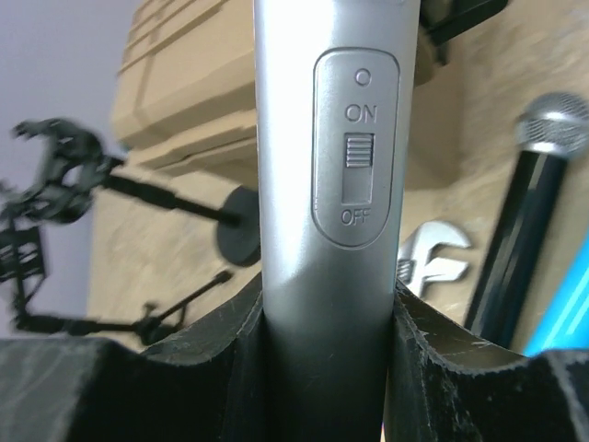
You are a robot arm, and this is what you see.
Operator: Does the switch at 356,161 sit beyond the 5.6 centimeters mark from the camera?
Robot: Yes.
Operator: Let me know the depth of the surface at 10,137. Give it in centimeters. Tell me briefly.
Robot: The depth of the surface at 10,137 is 83.6 centimeters.
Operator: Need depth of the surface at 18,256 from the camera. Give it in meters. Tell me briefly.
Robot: Seen from the camera, the surface at 18,256 lies at a depth of 0.391 meters.
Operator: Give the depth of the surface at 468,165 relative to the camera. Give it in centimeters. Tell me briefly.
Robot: The z-distance from the camera to the surface at 468,165 is 33.3 centimeters.
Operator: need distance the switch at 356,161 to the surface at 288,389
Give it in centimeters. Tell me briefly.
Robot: The 3D distance between the switch at 356,161 and the surface at 288,389 comes to 5.7 centimeters.
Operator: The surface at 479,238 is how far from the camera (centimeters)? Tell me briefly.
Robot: The estimated depth of the surface at 479,238 from the camera is 31.1 centimeters.
